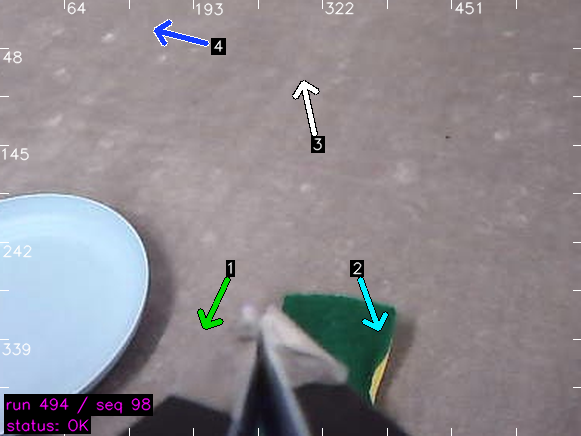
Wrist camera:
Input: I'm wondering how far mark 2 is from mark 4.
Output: approximately 461 millimeters
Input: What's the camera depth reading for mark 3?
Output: approximately 629 millimeters
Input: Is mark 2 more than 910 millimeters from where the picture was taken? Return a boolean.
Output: false
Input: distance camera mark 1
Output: approximately 452 millimeters
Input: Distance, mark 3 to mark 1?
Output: approximately 271 millimeters
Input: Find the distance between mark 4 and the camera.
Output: approximately 725 millimeters
